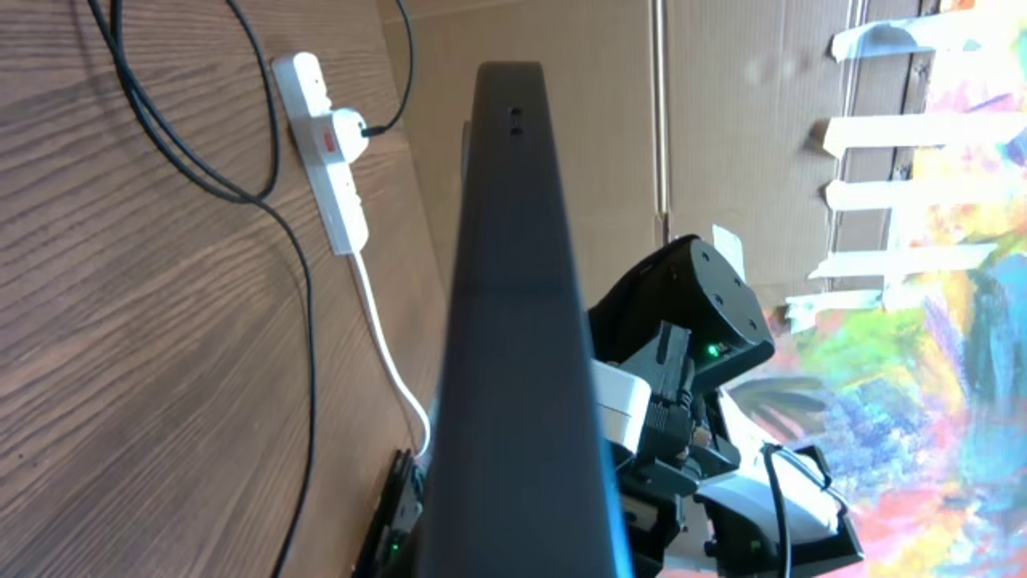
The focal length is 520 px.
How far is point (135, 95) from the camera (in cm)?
32.1
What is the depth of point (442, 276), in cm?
102.1
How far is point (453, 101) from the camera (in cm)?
87.5
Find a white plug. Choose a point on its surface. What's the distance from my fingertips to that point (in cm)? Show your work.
Where the fingertips would meet: at (509, 474), depth ~ 9.5 cm
White plug: at (326, 129), depth ~ 50.5 cm
Ahead = object depth - fingertip depth = 50.5 - 9.5 = 41.0 cm
Right of the fingertips ~ -18.2 cm
Down from the fingertips ~ -19.0 cm
Straight-line distance = sqrt(ahead**2 + right**2 + down**2) = sqrt(41.0**2 + (-18.2)**2 + (-19.0)**2) = 48.7 cm
